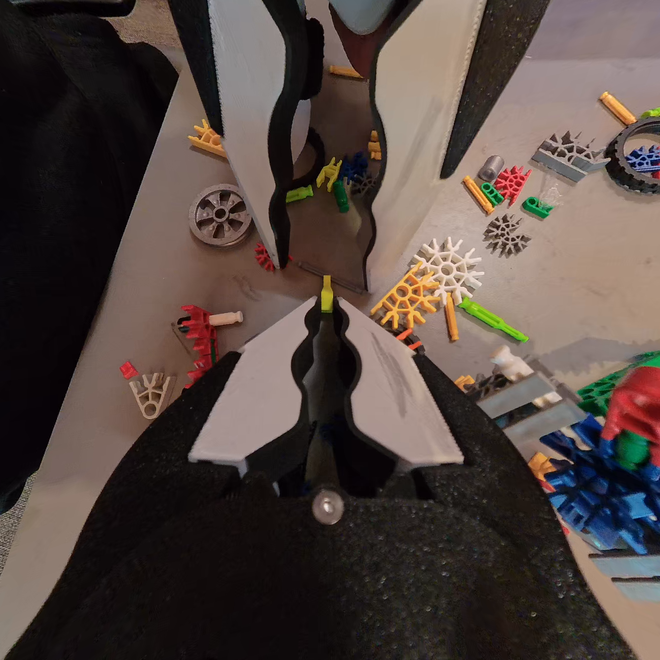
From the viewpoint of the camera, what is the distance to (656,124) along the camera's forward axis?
152mm

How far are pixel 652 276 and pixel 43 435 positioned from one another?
345mm

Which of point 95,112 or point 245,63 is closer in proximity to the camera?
point 245,63

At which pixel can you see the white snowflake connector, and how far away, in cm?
(448,270), 15.3 cm

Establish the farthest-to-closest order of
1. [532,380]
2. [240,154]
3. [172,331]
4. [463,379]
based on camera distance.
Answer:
[172,331]
[463,379]
[240,154]
[532,380]

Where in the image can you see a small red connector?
(264,255)

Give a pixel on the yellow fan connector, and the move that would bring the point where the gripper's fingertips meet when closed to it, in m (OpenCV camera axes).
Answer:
(407, 299), offset (0.039, 0.000, -0.012)

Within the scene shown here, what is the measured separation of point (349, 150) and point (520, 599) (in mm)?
199

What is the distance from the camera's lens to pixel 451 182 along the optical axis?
0.16 metres

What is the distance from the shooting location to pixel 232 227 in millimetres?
167

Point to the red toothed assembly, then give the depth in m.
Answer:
(200, 336), 0.139 m

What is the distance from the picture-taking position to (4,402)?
0.440ft

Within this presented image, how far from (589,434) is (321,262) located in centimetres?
13.2

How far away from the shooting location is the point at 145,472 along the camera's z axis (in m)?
0.06

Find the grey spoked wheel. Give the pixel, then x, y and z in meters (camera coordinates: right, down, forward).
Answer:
(220,214), at (-0.066, -0.069, 0.166)

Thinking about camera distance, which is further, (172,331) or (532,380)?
(172,331)

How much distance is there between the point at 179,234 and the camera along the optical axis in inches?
6.64

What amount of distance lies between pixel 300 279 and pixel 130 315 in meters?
0.10

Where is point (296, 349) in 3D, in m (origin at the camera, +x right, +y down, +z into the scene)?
(-0.012, 0.007, 0.097)

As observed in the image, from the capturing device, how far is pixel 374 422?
72 millimetres

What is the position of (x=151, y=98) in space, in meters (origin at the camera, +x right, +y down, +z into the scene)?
(-0.145, -0.188, 0.224)

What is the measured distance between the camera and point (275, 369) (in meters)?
0.09

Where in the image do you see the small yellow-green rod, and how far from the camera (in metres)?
(326, 293), 0.145 metres
